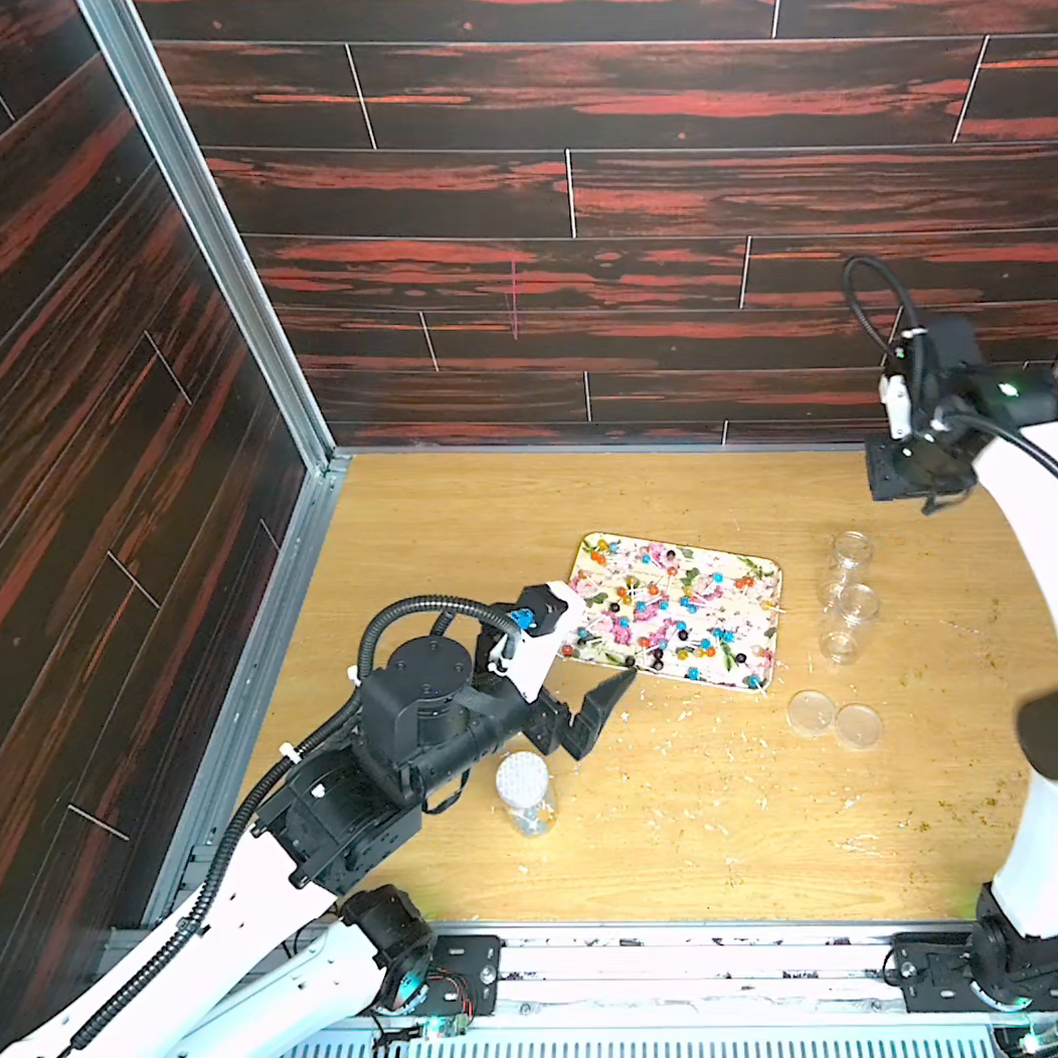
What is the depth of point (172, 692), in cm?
87.9
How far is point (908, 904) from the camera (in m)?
0.799
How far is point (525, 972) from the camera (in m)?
0.761
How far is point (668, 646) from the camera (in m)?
0.982
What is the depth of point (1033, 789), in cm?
58.8
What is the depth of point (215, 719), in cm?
97.1
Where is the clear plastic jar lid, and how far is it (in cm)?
(811, 711), 93.4 cm
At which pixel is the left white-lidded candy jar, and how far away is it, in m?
(523, 780), 0.763 m
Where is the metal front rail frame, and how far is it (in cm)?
(700, 993), 74.4 cm
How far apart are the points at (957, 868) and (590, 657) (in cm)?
49.2
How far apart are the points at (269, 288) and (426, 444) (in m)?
0.337
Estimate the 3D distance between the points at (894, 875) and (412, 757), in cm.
58.6
